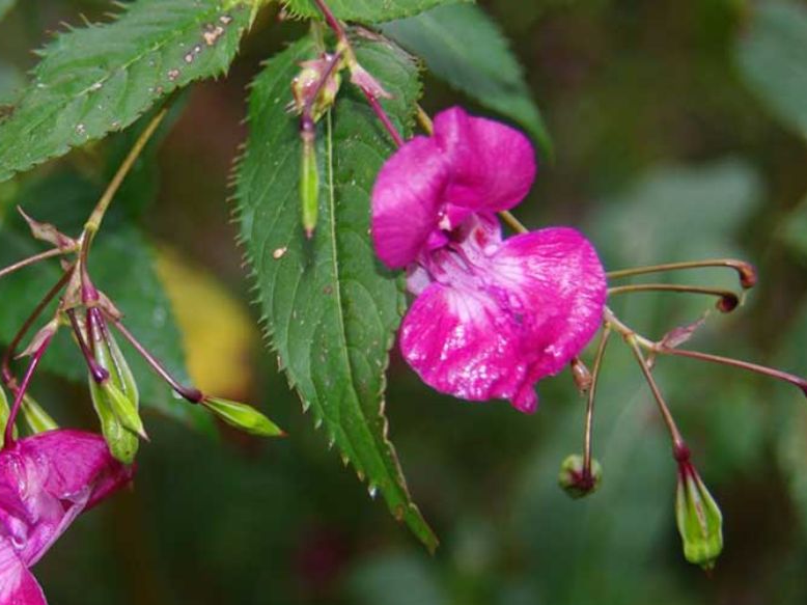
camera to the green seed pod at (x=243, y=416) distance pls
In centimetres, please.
Roughly 20.7 cm.
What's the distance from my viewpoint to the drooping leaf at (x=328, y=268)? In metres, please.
Roughly 0.205 m.
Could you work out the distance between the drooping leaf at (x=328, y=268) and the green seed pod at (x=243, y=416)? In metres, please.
Roughly 0.019 m.
